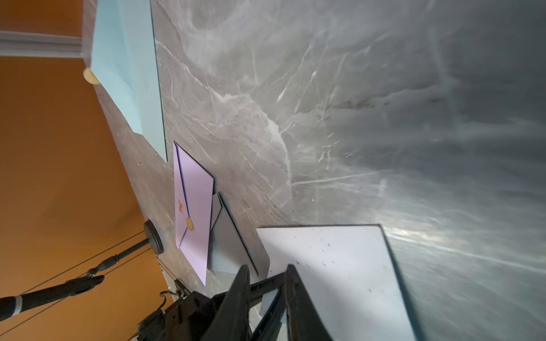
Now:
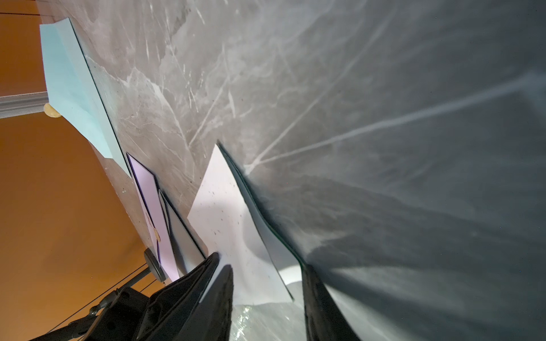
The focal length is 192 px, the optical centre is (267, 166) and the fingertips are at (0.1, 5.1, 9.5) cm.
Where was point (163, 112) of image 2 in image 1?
[270, 145]
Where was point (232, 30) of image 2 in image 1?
[419, 146]
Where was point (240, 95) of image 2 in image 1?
[398, 187]
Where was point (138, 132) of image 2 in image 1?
[210, 138]
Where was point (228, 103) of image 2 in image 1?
[376, 184]
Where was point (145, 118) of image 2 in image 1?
[233, 135]
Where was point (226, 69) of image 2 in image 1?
[393, 164]
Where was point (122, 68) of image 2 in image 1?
[224, 85]
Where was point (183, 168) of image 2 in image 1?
[271, 193]
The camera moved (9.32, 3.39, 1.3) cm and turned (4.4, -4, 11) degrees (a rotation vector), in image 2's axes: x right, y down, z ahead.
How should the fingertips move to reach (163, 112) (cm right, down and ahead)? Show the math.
Same point in image 1: (270, 145)
Lens distortion: small
Without the rotation = (270, 145) rotated by (-4.4, 4, -11) degrees = (281, 158)
Shift in x = 281 − 163 = 118 px
Pixels from centre = 281 − 267 = 14 px
Depth = (focal length × move right − pixels from centre × move ahead) ÷ shift = (192 × 9.32 − 14 × 1.3) ÷ 118 = (1789.44 − 18.2) ÷ 118 = 1771.24 ÷ 118 = 15.0 cm
Right of the camera ≈ -8.1 cm
Down from the camera ≈ -3.9 cm
From the fingertips = (right, down, depth) − fingertips = (-8.1, -3.9, 15.0) − (0.1, 5.1, 9.5) = (-8.2, -9.0, 5.5) cm
Between the fingers? no
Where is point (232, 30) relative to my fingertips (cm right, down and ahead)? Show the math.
Same point in image 1: (419, 146)
Lens distortion: small
Without the rotation = (419, 146) rotated by (-4.4, 4, -11) degrees = (434, 129)
Shift in x = 434 − 232 = 202 px
Pixels from centre = 434 − 267 = 167 px
Depth = (focal length × move right − pixels from centre × move ahead) ÷ shift = (192 × 9.32 − 167 × 1.3) ÷ 202 = (1789.44 − 217.1) ÷ 202 = 1572.34 ÷ 202 = 7.8 cm
Right of the camera ≈ -1.4 cm
Down from the camera ≈ -5.2 cm
From the fingertips = (right, down, depth) − fingertips = (-1.4, -5.2, 7.8) − (0.1, 5.1, 9.5) = (-1.5, -10.3, -1.7) cm
Between the fingers? no
